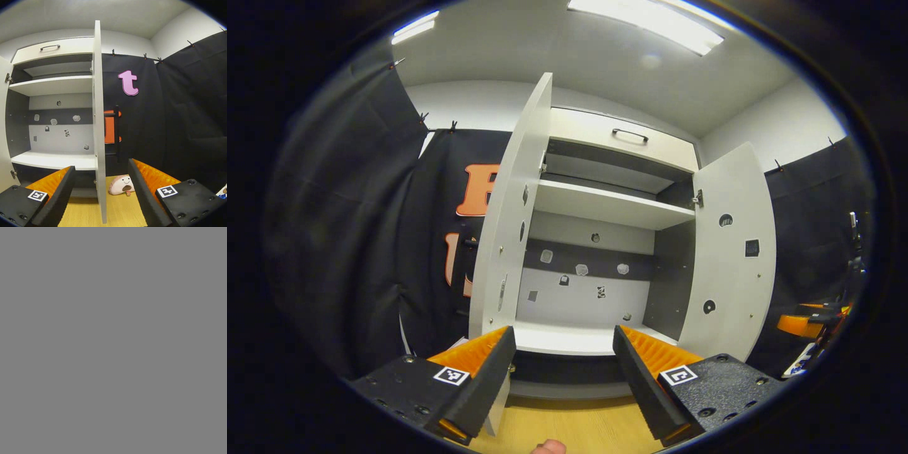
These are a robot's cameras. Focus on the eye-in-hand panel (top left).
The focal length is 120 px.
**Does the surface at (22, 117) or the surface at (107, 127) sit farther from the camera?**
the surface at (107, 127)

**Distance of the small plush toy at pixel (122, 184) from camera < 10 inches? Answer yes or no.**
no

**Tell me the distance from the camera to the surface at (167, 94).**
27.7 inches

